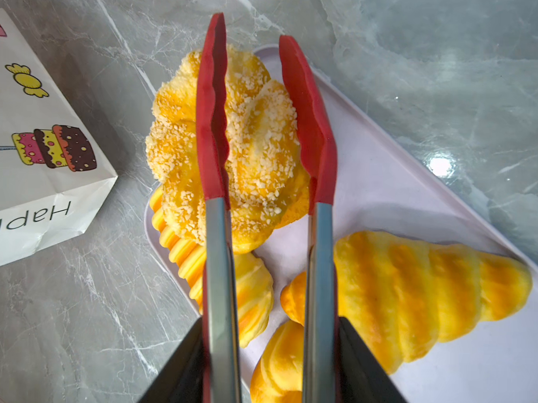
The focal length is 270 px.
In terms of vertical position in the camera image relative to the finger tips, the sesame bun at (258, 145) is further up.
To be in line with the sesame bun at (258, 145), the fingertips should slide 1 cm left.
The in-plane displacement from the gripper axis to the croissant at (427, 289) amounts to 9 cm right and 3 cm down.
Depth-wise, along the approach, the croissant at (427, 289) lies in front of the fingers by 5 cm.
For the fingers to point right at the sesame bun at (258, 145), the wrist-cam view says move up.
